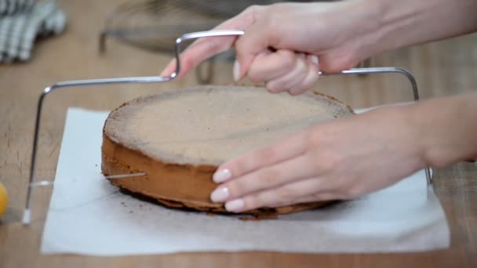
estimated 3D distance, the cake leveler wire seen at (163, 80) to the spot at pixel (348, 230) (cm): 19
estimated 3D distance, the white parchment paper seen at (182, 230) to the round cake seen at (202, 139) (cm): 8
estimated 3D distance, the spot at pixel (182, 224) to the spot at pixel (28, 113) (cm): 32
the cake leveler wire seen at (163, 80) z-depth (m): 0.88
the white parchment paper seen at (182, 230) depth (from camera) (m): 0.88
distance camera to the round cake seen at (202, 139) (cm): 92
